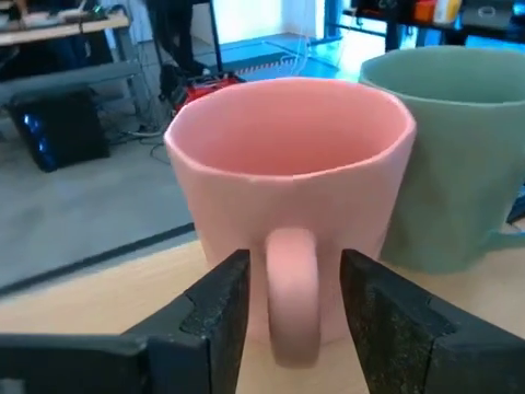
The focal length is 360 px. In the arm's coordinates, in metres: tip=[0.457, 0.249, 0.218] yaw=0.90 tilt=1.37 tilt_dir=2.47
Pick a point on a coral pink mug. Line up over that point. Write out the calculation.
Coral pink mug: at (286, 181)
Spot straight below the gripper: (294, 262)
Offset right in the image ≈ -0.002 m
Offset up in the image ≈ 0.000 m
Image right, in the arm's axes = (cos(yaw), sin(yaw)) = (cos(0.90), sin(0.90)) = (0.622, 0.783)
Image up, in the arm's axes = (-sin(yaw), cos(yaw)) = (-0.783, 0.622)
Move = offset right * image right + offset up * image up = -0.002 * (0.622, 0.783) + 0.000 * (-0.783, 0.622) = (-0.001, -0.002) m
New position = tip + move = (0.457, 0.249) + (-0.001, -0.002) = (0.456, 0.247) m
Length of the move = sqrt((-0.001)^2 + (-0.002)^2) = 0.002 m
Lined up before the move (within 0.02 m)? 0.002 < 0.02, so yes
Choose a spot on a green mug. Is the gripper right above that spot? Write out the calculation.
Green mug: at (471, 148)
Spot straight below the gripper: (294, 262)
Offset right in the image ≈ 0.072 m
Offset up in the image ≈ 0.042 m
Image right, in the arm's axes = (cos(yaw), sin(yaw)) = (cos(0.90), sin(0.90)) = (0.622, 0.783)
Image up, in the arm's axes = (-sin(yaw), cos(yaw)) = (-0.783, 0.622)
Move = offset right * image right + offset up * image up = 0.072 * (0.622, 0.783) + 0.042 * (-0.783, 0.622) = (0.012, 0.082) m
New position = tip + move = (0.457, 0.249) + (0.012, 0.082) = (0.469, 0.331) m
Length of the move = sqrt(0.012^2 + 0.082^2) = 0.083 m
Lined up (within 0.02 m)? 0.083 >= 0.02, so no
